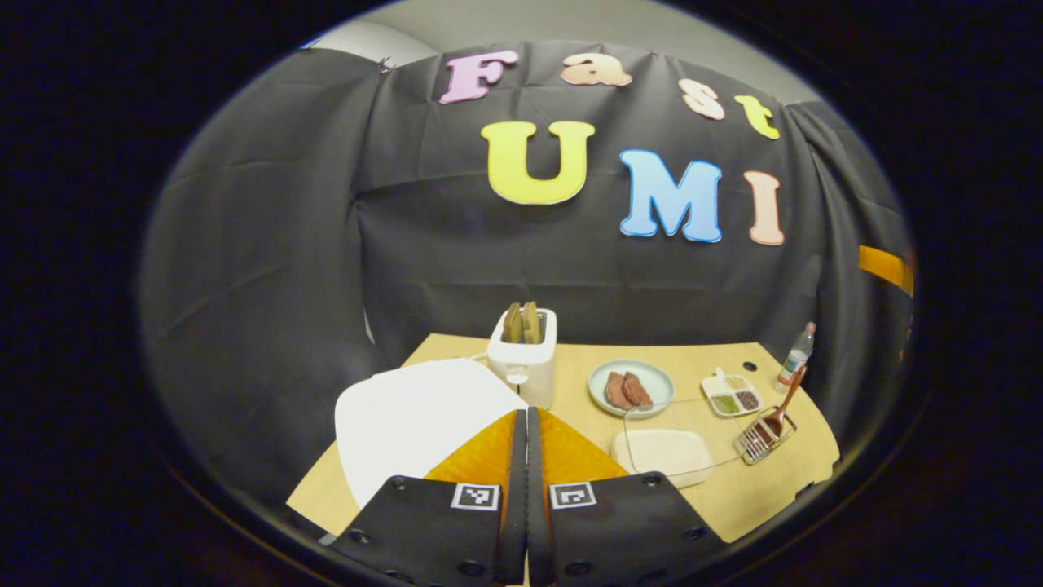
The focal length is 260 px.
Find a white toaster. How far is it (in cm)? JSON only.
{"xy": [522, 350], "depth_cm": 51.3}
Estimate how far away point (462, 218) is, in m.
0.817
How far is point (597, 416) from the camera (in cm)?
53.1
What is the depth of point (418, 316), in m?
0.961
